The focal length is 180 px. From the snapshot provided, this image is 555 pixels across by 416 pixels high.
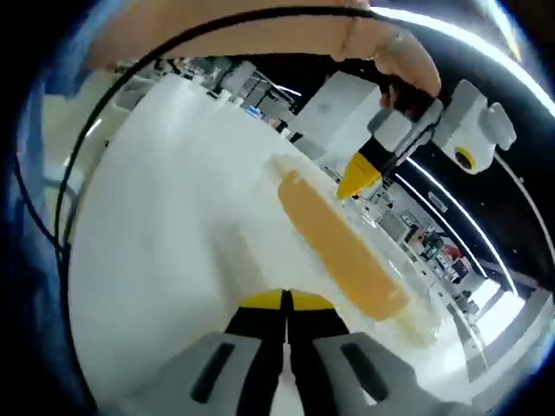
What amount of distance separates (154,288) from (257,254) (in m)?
0.138

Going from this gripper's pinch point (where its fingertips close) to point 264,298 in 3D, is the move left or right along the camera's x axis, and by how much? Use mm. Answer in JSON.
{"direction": "left", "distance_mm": 25}

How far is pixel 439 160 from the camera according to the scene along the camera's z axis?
9.584ft

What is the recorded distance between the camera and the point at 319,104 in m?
3.257

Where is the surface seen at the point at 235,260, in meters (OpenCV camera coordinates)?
(-0.059, 0.057, 0.194)

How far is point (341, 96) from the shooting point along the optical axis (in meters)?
2.937

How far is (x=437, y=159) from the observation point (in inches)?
116.01

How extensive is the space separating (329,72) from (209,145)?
426.0cm

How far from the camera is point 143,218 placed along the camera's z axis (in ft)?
0.475

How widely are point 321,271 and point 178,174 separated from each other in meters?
0.275

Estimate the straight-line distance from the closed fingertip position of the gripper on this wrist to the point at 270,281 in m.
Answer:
0.084

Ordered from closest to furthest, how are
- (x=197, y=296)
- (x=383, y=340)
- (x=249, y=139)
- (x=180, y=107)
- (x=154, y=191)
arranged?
(x=197, y=296), (x=154, y=191), (x=383, y=340), (x=180, y=107), (x=249, y=139)

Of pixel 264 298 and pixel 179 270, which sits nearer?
pixel 264 298

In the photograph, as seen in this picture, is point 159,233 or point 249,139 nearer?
point 159,233

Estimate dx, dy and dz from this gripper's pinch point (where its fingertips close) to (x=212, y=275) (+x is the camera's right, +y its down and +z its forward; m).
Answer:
(-0.084, 0.008, 0.031)

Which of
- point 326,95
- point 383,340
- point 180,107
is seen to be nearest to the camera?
point 383,340

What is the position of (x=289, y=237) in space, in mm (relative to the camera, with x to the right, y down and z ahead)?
(2, 47, 308)

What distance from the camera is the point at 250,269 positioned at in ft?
0.645

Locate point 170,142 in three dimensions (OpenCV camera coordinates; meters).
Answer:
(-0.237, -0.136, 0.293)

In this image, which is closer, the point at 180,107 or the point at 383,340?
the point at 383,340

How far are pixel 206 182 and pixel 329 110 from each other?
3.506 m

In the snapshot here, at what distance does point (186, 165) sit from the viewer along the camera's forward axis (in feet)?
0.902

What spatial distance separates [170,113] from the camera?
41.7cm

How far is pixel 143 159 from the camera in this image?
205mm

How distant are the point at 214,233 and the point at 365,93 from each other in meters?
3.559

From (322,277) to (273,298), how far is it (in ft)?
0.638

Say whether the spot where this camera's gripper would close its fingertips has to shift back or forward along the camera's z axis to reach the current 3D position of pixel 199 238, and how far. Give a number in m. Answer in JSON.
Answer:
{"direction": "forward", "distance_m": 0.055}
